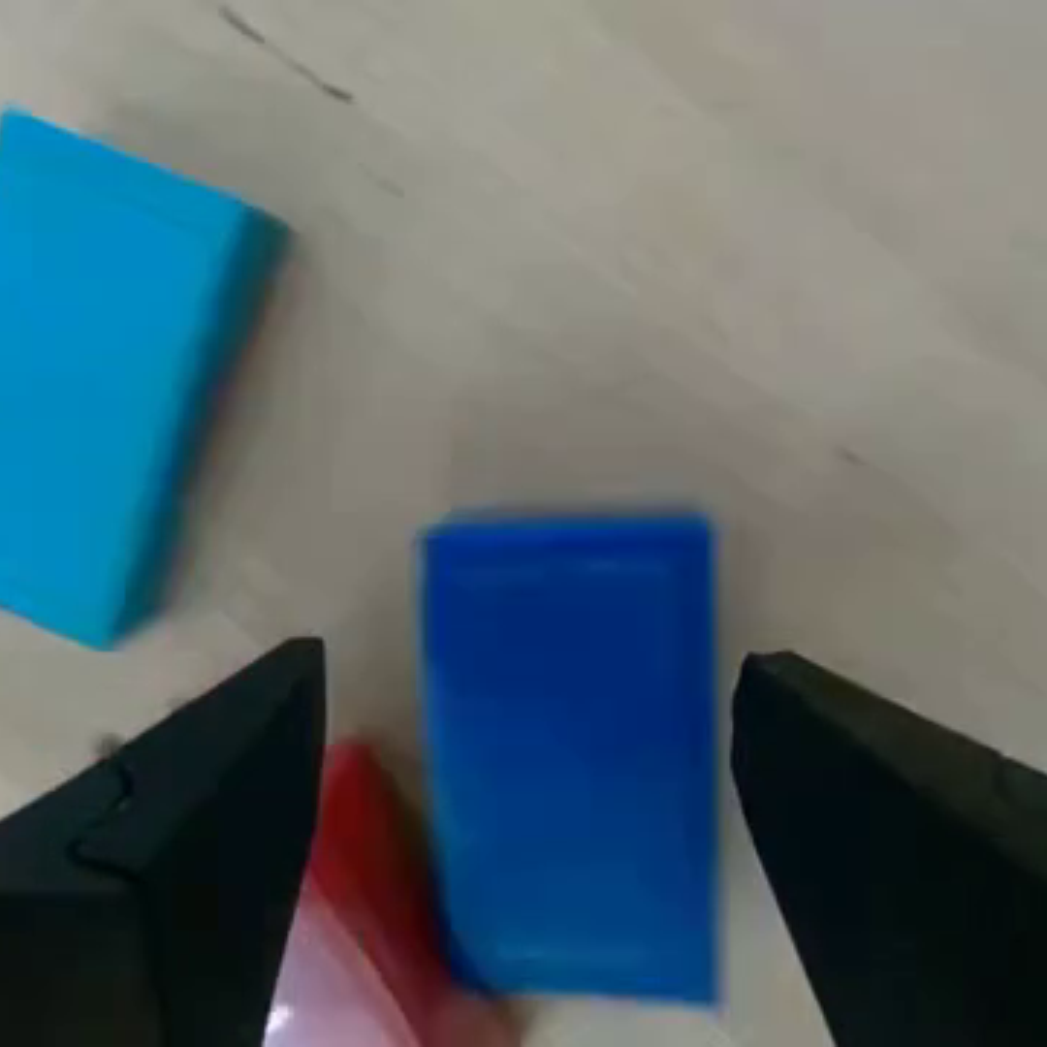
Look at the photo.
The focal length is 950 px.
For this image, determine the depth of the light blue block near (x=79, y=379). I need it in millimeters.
Roughly 112 mm.

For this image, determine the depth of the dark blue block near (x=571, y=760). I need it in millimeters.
Roughly 105 mm.

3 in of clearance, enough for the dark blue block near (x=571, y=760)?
Yes.

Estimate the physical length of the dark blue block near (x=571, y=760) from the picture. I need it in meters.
Roughly 0.056 m.

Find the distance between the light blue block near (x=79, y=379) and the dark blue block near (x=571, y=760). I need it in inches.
Roughly 2.8 in.

